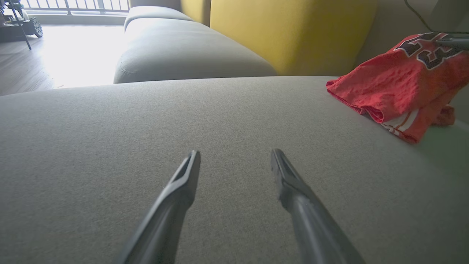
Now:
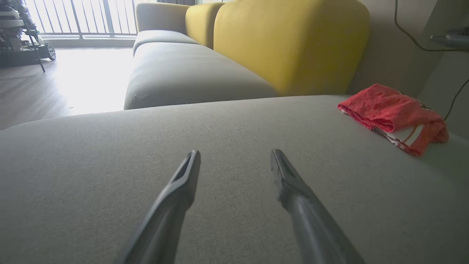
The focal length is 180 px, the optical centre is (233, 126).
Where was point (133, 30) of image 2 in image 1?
[125, 7]
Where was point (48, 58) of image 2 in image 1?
[34, 35]
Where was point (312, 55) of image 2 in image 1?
[315, 32]
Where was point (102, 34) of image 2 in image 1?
[92, 10]
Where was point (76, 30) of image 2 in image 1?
[64, 6]
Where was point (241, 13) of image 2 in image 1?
out of view
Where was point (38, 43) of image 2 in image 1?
[22, 18]
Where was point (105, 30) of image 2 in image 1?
[95, 6]
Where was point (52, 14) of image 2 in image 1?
out of view
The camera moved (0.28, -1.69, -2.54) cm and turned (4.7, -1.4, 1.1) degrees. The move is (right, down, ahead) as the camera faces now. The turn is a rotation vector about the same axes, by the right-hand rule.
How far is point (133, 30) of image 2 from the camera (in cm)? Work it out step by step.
Match in image 1: (125, 7)
Lens distortion: small
Without the rotation = (125, 7) rotated by (-4.7, 1.4, -1.1) degrees = (134, 30)
Shift in x = 134 - 133 = 1 px, too small to triangulate
Depth by eye ≈ 309.5 cm
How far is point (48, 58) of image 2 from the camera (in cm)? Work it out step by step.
Match in image 1: (34, 35)
Lens distortion: too large to triangulate
Depth by eye ≈ 206.8 cm
